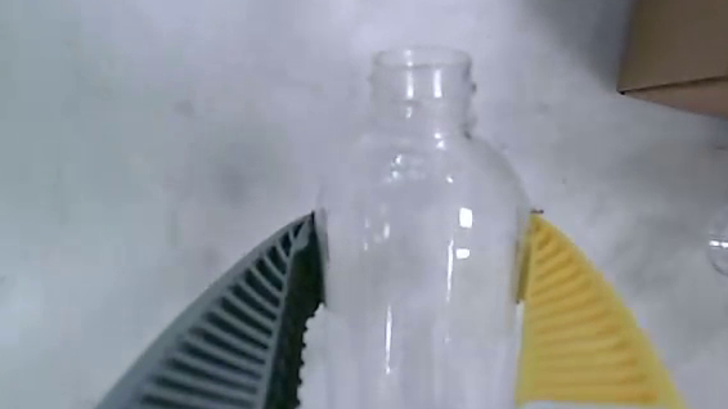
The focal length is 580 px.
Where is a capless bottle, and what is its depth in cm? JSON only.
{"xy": [423, 157], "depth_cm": 13.1}
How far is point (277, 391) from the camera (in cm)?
8.5
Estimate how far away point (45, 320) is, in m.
0.152
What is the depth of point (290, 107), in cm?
15.5
